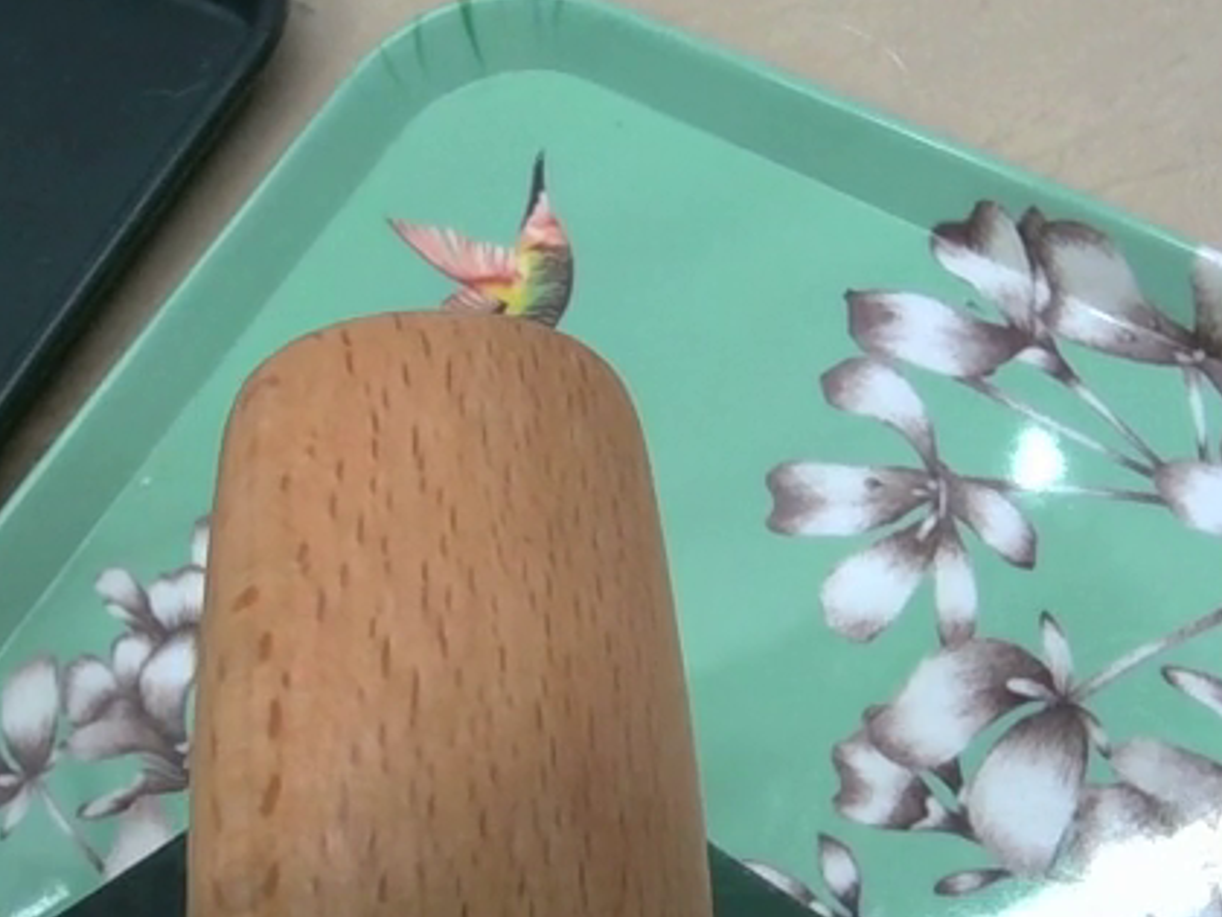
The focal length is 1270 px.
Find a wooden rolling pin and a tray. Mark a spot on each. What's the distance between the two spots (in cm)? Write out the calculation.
Wooden rolling pin: pixel (446, 880), depth ~ 7.2 cm
Tray: pixel (1182, 630), depth ~ 23.0 cm
Difference across the image ~ 13.2 cm
Depth difference = 23.0 - 7.2 = 15.8 cm
Straight-line distance = sqrt(difference across the image**2 + depth difference**2) = sqrt(13.2**2 + 15.8**2) = 20.6 cm
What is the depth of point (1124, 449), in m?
0.24
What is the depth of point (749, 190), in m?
0.28
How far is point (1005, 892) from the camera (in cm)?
22.3
